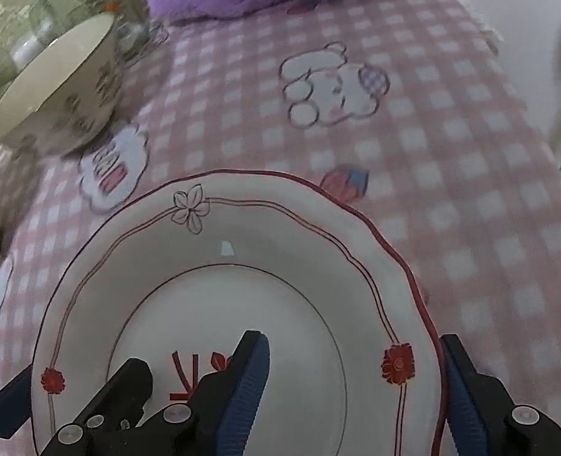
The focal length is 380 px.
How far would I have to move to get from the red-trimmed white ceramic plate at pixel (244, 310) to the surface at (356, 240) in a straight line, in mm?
Around 56 mm
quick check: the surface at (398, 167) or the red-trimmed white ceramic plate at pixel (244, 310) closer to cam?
The red-trimmed white ceramic plate at pixel (244, 310)
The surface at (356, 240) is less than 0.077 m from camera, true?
No
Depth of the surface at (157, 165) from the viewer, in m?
Around 0.222 m
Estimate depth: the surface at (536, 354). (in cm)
Around 11.4 cm
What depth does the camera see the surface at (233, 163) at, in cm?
Around 20.4 cm
